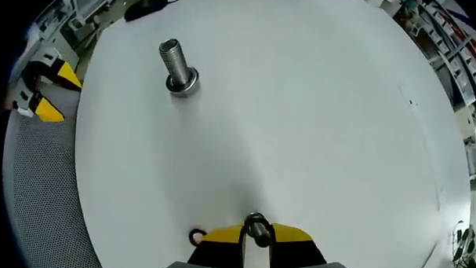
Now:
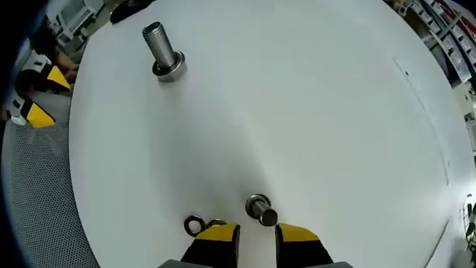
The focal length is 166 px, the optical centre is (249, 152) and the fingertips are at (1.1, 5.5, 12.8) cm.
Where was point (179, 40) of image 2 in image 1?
[193, 53]
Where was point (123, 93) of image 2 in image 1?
[134, 101]
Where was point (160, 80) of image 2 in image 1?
[173, 95]
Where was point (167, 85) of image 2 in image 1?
[179, 101]
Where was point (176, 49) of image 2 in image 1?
[191, 66]
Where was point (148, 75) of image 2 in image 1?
[160, 85]
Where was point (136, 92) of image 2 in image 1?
[148, 102]
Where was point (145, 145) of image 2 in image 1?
[154, 157]
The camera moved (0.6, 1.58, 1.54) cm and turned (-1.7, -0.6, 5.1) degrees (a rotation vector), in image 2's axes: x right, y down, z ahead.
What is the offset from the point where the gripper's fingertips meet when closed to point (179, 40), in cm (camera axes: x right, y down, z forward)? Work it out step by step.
Same point in image 1: (193, 53)
Lens distortion: too large to triangulate
Depth by eye ≈ 16.9 cm
Right of the camera ≈ -9.4 cm
Down from the camera ≈ -15.0 cm
Offset = (right, down, depth) − fingertips = (-9.4, -15.0, 16.9) − (1.1, 5.5, 12.8) = (-10.5, -20.5, 4.1) cm
Between the fingers? no
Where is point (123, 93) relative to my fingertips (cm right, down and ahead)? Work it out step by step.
Same point in image 1: (134, 101)
Lens distortion: too large to triangulate
Depth by eye ≈ 15.0 cm
Right of the camera ≈ -15.5 cm
Down from the camera ≈ -7.2 cm
Offset = (right, down, depth) − fingertips = (-15.5, -7.2, 15.0) − (1.1, 5.5, 12.8) = (-16.6, -12.7, 2.2) cm
Between the fingers? no
